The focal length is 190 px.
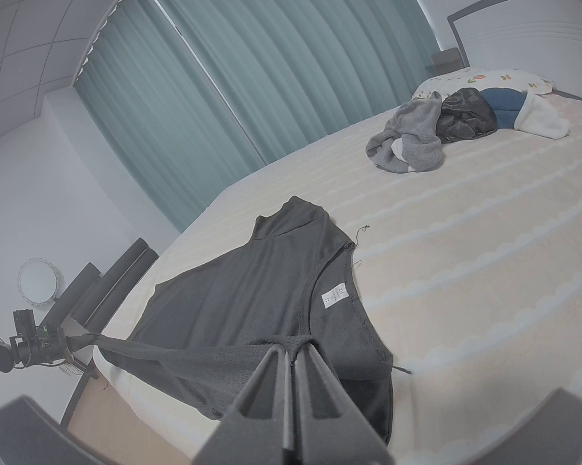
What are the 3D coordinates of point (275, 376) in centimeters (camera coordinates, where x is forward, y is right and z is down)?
(5.9, -0.5, 5.3)

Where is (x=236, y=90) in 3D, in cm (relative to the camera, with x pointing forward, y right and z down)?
(133.6, -43.4, -115.6)

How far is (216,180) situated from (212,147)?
344 millimetres

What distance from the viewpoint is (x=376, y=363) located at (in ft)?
0.434

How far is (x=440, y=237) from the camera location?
205 mm

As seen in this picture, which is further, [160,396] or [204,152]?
[204,152]

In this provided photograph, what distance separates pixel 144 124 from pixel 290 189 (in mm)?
2029

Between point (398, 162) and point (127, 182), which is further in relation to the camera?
point (127, 182)

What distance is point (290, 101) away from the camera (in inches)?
52.77

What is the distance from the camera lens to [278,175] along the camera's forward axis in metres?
0.901

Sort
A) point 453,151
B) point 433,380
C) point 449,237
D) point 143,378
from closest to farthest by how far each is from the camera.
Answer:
1. point 433,380
2. point 449,237
3. point 143,378
4. point 453,151

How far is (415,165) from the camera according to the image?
335 mm

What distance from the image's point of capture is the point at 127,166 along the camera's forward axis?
72.75 inches

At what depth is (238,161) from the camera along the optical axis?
5.589ft

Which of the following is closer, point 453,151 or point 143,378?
point 143,378

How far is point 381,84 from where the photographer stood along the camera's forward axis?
1154 millimetres

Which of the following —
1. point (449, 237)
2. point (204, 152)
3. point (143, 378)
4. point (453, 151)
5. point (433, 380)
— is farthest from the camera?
point (204, 152)

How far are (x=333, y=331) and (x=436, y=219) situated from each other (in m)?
0.203

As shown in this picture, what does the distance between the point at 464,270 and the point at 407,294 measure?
68mm

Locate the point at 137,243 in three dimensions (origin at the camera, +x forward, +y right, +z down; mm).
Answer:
(1871, -1788, 101)

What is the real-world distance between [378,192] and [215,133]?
1706mm

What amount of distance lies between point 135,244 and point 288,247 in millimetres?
2338

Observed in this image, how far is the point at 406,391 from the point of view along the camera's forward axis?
0.356 feet
